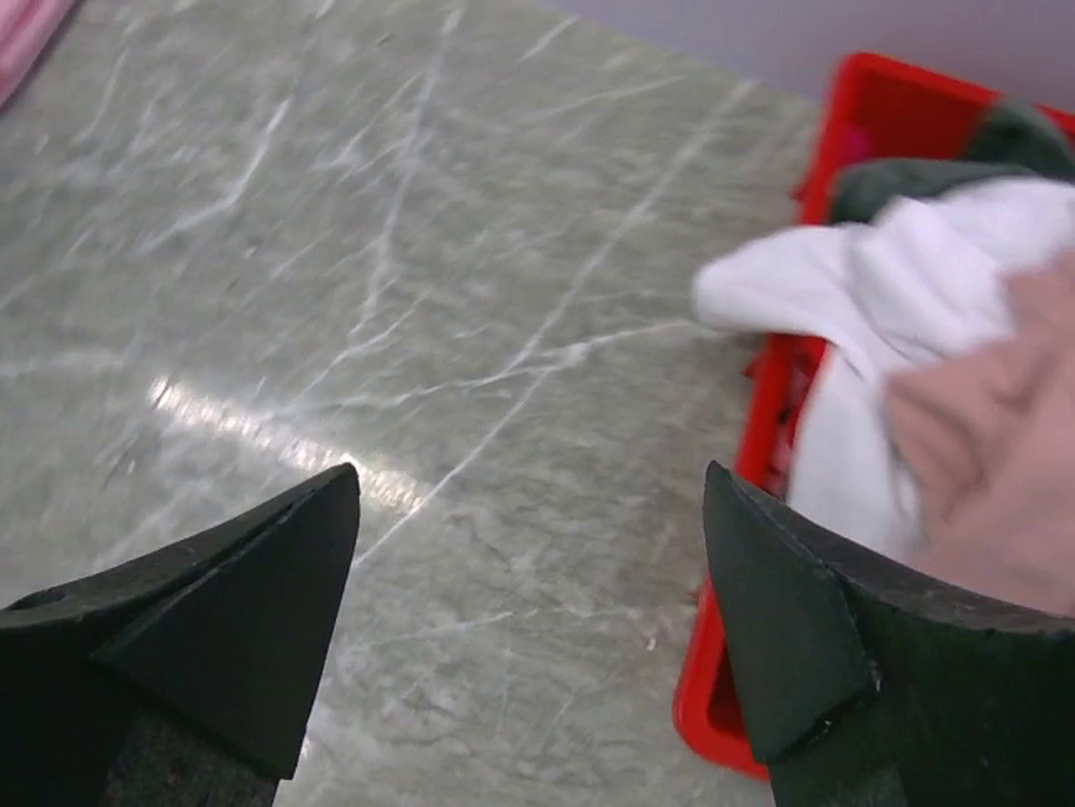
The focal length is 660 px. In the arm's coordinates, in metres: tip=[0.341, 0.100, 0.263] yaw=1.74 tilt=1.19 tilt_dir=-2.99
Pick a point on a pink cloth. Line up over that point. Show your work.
Pink cloth: at (980, 421)
Spot straight below the gripper: (525, 566)
Offset right in the image: about 0.179 m
Offset up in the image: about 0.045 m
Image right, in the arm's axes = (cos(yaw), sin(yaw)) = (cos(1.74), sin(1.74)) = (-0.168, 0.986)
Image up, in the arm's axes = (-sin(yaw), cos(yaw)) = (-0.986, -0.168)
Move = offset right * image right + offset up * image up = 0.179 * (-0.168, 0.986) + 0.045 * (-0.986, -0.168) = (-0.074, 0.169) m
New position = tip + move = (0.341, 0.100) + (-0.074, 0.169) = (0.267, 0.269) m
Length of the move = sqrt((-0.074)^2 + 0.169^2) = 0.184 m
Already lined up (within 0.02 m)? 0.184 >= 0.02, so no
